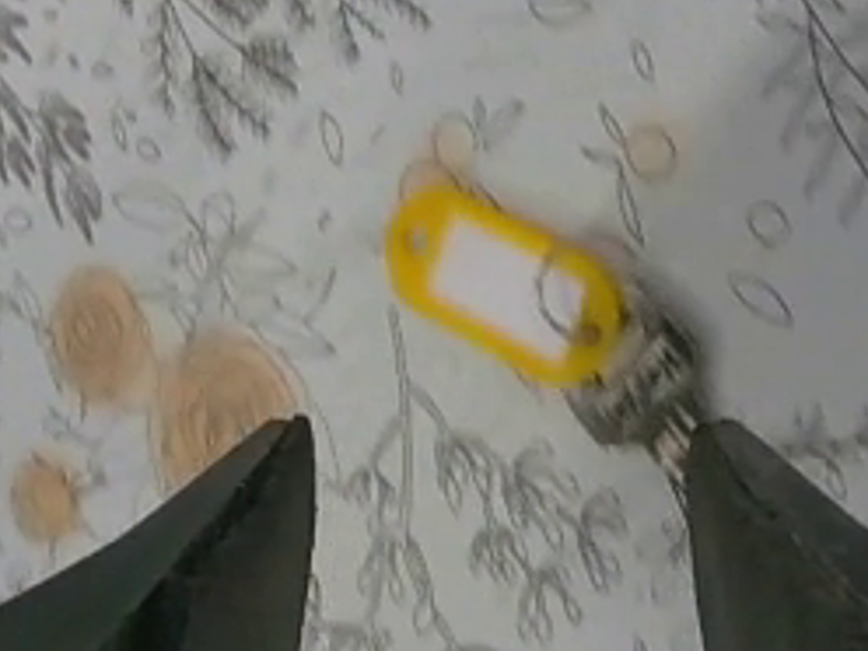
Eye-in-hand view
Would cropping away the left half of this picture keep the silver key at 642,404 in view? yes
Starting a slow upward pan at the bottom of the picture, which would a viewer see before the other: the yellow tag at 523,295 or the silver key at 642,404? the silver key
